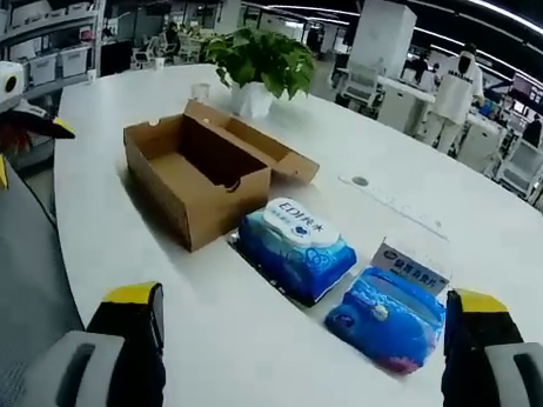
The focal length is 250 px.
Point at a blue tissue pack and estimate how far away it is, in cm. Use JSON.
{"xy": [296, 248], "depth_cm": 28.4}
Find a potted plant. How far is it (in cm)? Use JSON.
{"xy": [265, 65], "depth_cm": 69.0}
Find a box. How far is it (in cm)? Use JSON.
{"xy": [207, 177], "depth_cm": 46.8}
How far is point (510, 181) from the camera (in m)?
2.111
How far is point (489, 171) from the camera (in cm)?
244.8
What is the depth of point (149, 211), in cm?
35.4
